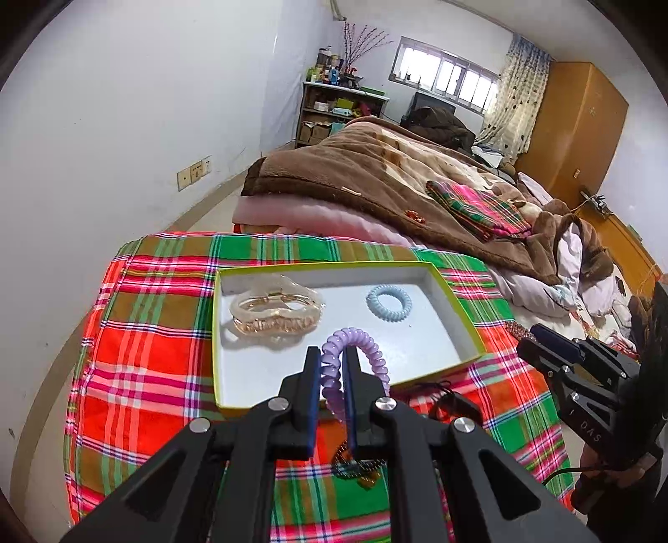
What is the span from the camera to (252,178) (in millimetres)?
483

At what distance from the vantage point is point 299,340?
0.25 metres

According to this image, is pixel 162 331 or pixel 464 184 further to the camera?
pixel 464 184

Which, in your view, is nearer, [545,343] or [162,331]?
[545,343]

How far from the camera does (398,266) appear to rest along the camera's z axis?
32.7 centimetres

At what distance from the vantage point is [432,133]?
178.4 centimetres

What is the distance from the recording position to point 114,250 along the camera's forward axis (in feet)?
2.21

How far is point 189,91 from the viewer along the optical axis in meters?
0.69

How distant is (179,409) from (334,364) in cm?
16.0

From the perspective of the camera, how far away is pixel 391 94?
1.92 meters

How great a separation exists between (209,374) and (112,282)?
7.52 inches

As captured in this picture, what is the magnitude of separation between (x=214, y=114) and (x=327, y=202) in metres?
0.98

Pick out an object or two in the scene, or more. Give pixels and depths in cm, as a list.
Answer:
- box (453, 308): 30.1 cm
- purple coil (368, 346): 13.7 cm
- cloth (137, 346): 20.1 cm

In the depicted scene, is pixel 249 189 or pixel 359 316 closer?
pixel 359 316

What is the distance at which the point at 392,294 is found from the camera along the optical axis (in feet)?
1.05

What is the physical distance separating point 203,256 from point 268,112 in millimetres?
1597

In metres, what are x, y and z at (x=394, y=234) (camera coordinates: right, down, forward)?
(0.127, -0.105, 0.493)

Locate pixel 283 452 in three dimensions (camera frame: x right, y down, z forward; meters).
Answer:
(-0.014, 0.047, 0.062)
